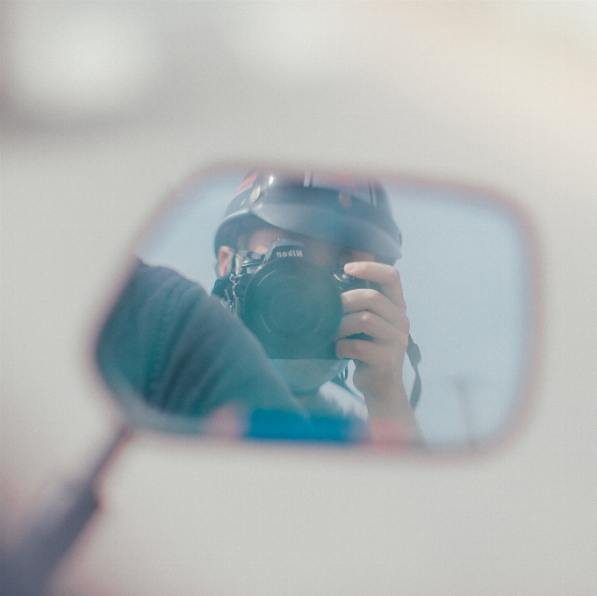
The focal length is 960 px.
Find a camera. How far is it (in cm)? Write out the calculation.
Pixel: (290, 301)
Endpoints: (232, 273), (369, 338)
Apparent size = sqrt((369 - 232)**2 + (338 - 273)**2) = 152 px
True size ~ 16.9 cm
Distance from the camera = focal length * true size / apparent size = 960 * 16.9 / 152 = 106.7 cm
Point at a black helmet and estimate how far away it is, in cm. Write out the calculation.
Pixel: (314, 211)
Endpoints: (232, 199), (393, 220)
Apparent size = sqrt((393 - 232)**2 + (220 - 199)**2) = 162 px
True size ~ 19.5 cm
Distance from the camera = focal length * true size / apparent size = 960 * 19.5 / 162 = 115.6 cm
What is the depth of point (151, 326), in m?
1.021
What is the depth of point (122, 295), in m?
1.055
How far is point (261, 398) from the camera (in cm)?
102.8
